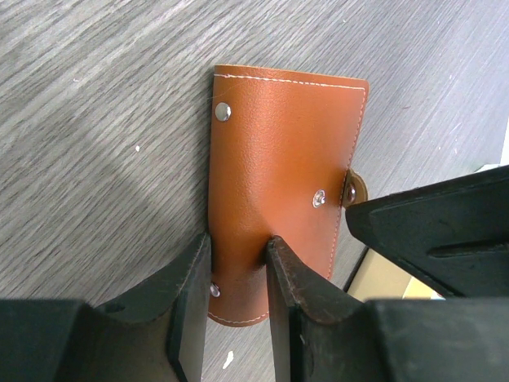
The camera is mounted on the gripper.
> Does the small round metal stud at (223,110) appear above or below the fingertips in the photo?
In the photo, the small round metal stud at (223,110) is above the fingertips.
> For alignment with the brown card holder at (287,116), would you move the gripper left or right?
right
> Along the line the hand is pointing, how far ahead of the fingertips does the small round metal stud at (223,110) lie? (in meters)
0.022 meters from the fingertips.
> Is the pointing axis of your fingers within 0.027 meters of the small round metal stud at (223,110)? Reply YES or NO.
NO.
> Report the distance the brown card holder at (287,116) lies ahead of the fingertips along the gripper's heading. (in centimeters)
Approx. 2.1 centimeters.
